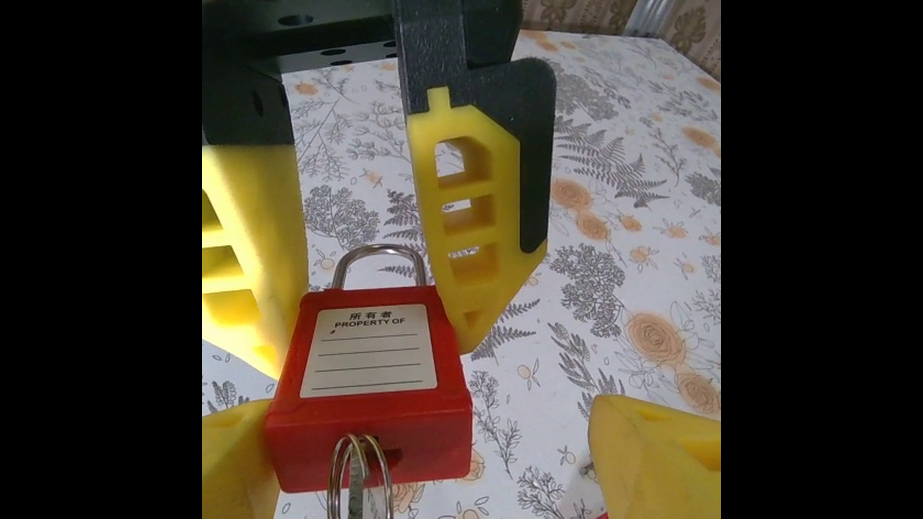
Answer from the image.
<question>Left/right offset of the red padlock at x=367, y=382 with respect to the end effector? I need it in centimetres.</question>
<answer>1.5 cm left</answer>
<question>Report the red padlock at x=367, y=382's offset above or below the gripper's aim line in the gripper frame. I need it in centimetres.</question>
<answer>1.3 cm up</answer>
